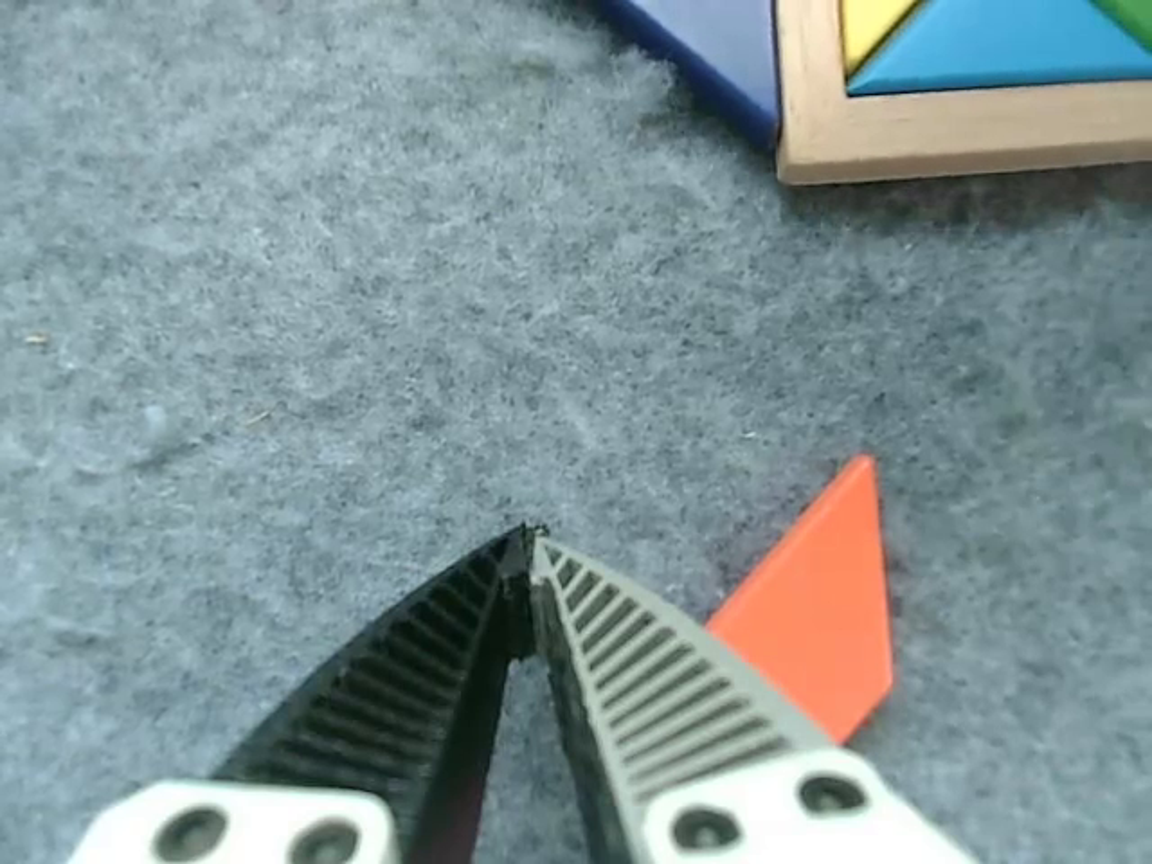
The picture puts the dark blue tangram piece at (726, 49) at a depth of 13 centimetres.
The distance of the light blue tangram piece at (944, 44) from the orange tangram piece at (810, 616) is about 9 centimetres.
